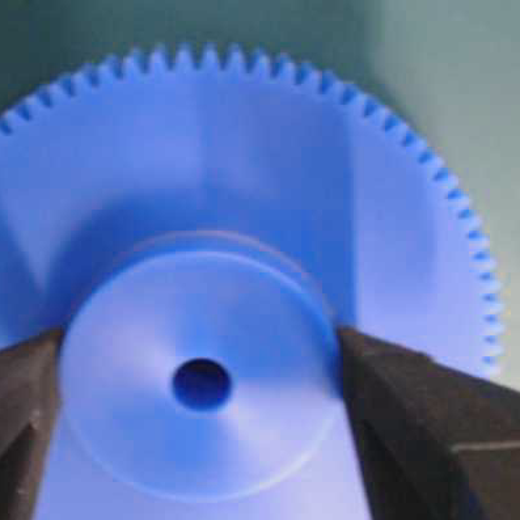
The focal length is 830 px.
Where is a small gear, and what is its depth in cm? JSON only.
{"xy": [187, 210], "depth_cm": 15.4}
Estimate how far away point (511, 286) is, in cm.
19.5
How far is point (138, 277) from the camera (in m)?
0.147
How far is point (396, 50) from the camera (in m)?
0.172
